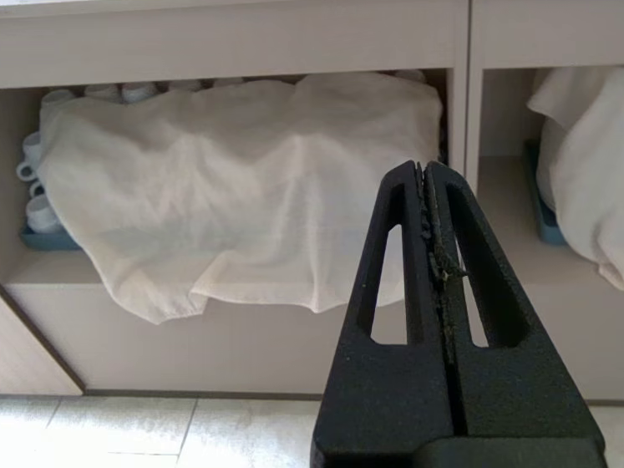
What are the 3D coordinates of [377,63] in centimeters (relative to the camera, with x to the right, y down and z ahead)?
(7.7, -19.6, 61.4)

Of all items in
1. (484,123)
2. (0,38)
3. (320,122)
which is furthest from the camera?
(484,123)

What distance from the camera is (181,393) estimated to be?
4.123ft

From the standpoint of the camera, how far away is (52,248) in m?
1.074

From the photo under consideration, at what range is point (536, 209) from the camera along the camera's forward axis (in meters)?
0.933

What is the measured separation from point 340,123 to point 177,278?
15.39 inches

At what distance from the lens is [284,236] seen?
905mm

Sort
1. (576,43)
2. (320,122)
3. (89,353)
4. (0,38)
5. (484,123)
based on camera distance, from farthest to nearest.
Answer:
(89,353) → (484,123) → (320,122) → (0,38) → (576,43)

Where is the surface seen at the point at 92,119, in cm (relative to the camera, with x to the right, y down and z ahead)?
(-38.1, -20.3, 99.7)

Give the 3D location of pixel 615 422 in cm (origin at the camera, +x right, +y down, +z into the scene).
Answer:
(61.2, 38.2, 104.4)

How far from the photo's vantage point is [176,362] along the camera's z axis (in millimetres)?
1154

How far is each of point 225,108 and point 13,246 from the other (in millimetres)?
480

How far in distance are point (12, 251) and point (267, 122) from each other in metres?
0.540

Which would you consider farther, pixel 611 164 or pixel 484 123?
pixel 484 123

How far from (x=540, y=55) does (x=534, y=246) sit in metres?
0.408

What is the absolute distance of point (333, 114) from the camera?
0.865 meters

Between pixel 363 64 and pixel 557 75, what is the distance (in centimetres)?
32.8

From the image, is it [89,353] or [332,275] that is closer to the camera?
[332,275]

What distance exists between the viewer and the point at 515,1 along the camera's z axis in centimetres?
53.5

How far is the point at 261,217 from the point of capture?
0.909 m

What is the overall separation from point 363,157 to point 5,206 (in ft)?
2.178

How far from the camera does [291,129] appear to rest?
856 millimetres

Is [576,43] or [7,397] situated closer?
[576,43]
